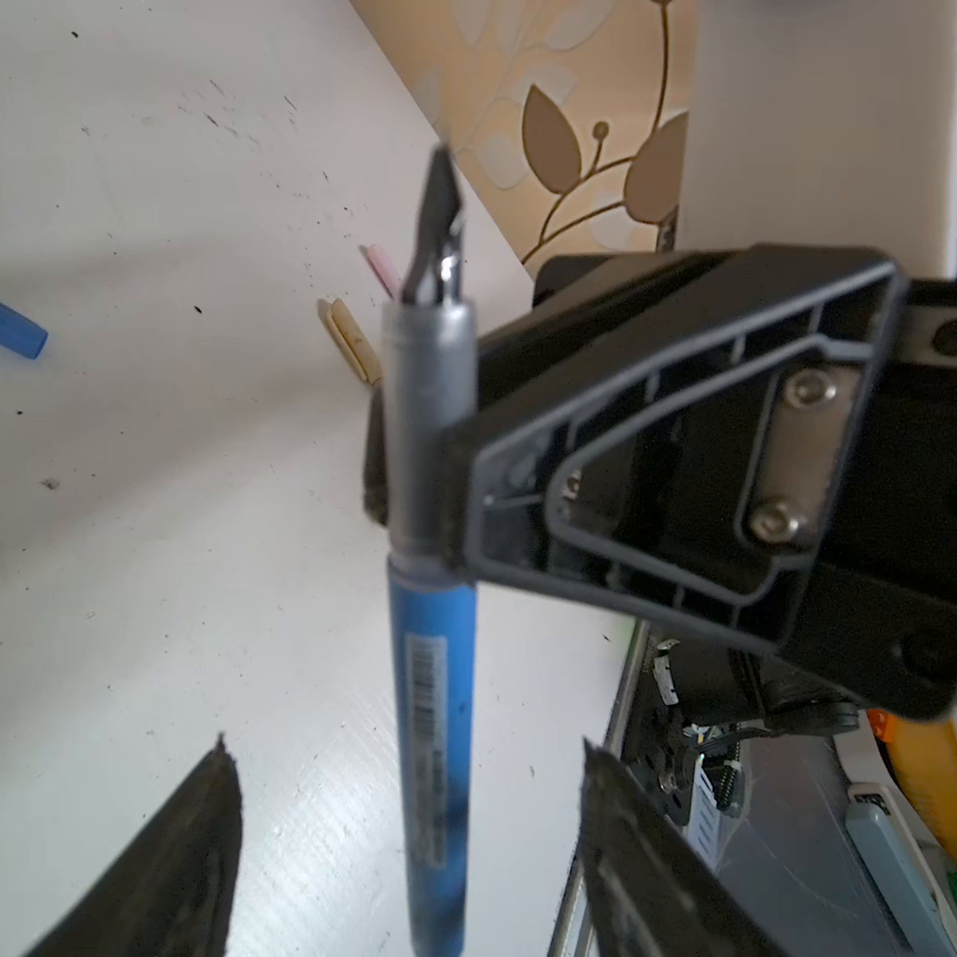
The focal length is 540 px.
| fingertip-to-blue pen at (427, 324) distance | 8 centimetres. |
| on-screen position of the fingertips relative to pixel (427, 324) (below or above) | Below. |
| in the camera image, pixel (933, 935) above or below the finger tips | Below. |
